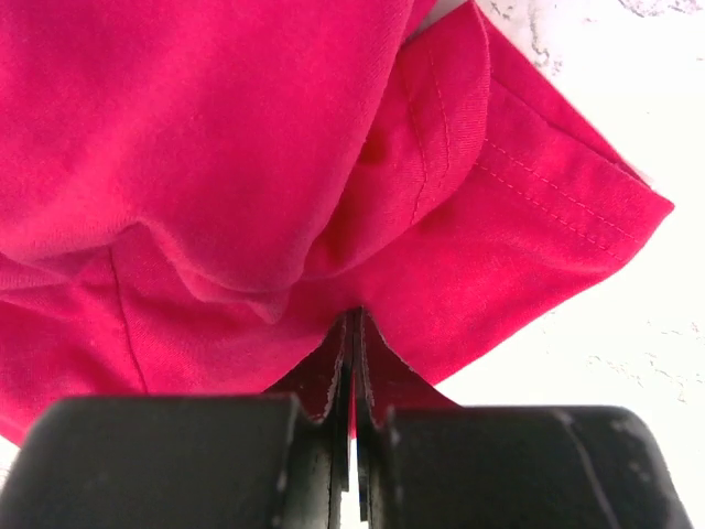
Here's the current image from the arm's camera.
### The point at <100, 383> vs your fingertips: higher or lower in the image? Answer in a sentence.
The point at <100, 383> is lower in the image.

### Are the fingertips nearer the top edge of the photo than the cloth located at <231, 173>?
No.

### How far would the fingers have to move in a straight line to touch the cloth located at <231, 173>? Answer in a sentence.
The cloth located at <231, 173> lies roughly 77 mm from the fingertips.

